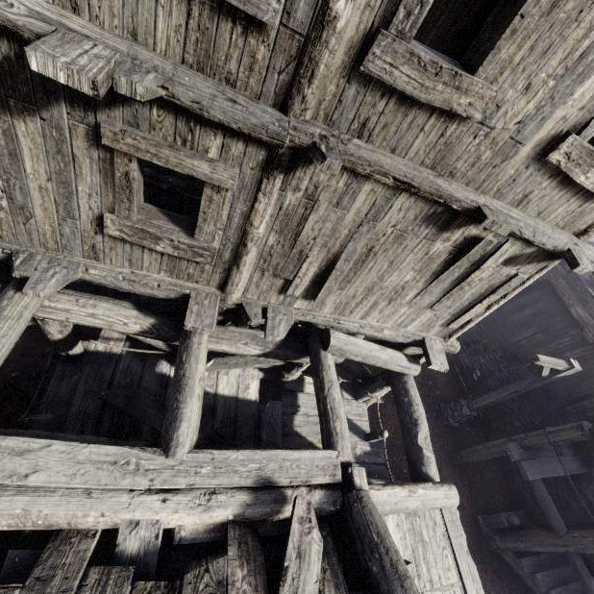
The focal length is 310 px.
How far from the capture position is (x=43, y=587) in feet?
7.80

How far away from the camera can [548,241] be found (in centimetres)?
434

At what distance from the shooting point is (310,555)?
119 inches

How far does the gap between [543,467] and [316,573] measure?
9062 mm

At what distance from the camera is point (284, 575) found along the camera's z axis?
2809mm

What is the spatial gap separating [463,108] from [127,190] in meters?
3.66

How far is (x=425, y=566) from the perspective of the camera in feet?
13.6

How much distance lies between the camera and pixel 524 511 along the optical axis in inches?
408

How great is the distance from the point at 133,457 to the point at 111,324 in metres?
2.32

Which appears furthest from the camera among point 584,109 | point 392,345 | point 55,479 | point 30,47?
point 392,345

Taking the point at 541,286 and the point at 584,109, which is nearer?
the point at 584,109

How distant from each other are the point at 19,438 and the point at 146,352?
3.44m

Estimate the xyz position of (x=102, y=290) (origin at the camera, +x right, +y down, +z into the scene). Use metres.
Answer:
(-5.01, -0.15, 7.89)

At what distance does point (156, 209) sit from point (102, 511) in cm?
345

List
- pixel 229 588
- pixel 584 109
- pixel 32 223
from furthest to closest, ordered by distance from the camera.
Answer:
pixel 32 223 > pixel 584 109 > pixel 229 588

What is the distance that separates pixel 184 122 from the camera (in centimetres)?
309

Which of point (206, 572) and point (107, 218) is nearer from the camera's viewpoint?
point (206, 572)

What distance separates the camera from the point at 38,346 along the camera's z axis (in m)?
8.10

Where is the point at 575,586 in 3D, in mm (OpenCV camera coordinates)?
(7321, 7632, 8040)

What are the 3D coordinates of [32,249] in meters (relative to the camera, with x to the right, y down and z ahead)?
(-3.50, -0.62, 4.05)

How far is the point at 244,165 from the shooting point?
3.43 meters

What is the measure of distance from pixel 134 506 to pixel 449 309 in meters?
5.50
